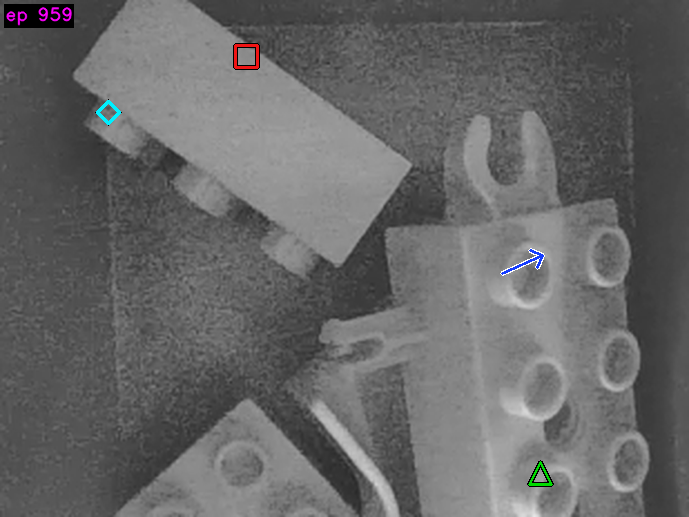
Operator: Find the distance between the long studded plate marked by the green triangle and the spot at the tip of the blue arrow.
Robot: 30mm or so.
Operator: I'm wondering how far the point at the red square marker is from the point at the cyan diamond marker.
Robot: Straight line: 22mm.
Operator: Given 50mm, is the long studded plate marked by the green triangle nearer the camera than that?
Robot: no
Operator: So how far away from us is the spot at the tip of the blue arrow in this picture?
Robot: It's about 117mm away.
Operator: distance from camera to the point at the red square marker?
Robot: Looks like 124mm.
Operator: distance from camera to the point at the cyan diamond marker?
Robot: The depth is 129mm.
